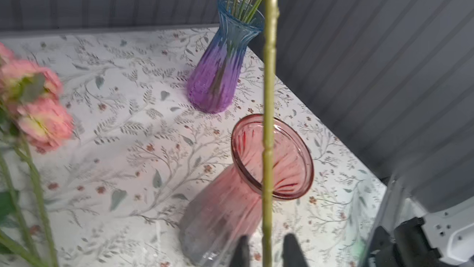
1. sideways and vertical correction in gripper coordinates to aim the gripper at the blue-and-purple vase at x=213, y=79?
left 4.0 inches, down 3.5 inches
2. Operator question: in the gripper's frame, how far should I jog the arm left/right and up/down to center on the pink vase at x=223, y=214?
left 1.9 inches, down 5.6 inches
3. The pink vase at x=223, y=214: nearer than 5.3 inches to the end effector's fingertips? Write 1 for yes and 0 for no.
0
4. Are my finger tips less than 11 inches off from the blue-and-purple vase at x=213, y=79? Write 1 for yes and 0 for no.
0
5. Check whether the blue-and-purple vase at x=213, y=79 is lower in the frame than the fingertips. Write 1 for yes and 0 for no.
0
